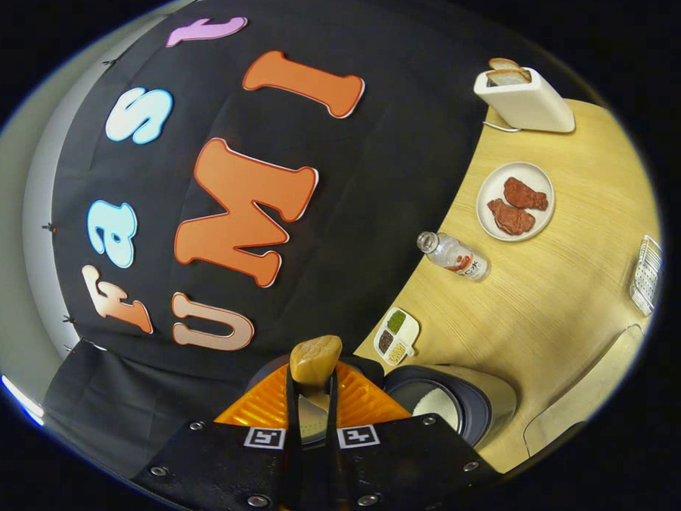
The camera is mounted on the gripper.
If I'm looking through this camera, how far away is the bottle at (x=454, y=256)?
404 mm
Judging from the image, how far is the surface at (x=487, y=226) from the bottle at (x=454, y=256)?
166 mm
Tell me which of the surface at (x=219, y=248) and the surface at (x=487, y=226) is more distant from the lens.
the surface at (x=219, y=248)
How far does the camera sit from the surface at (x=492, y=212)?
461 mm
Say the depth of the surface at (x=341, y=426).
70 mm
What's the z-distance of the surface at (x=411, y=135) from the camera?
538 mm
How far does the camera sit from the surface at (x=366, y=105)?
479 mm
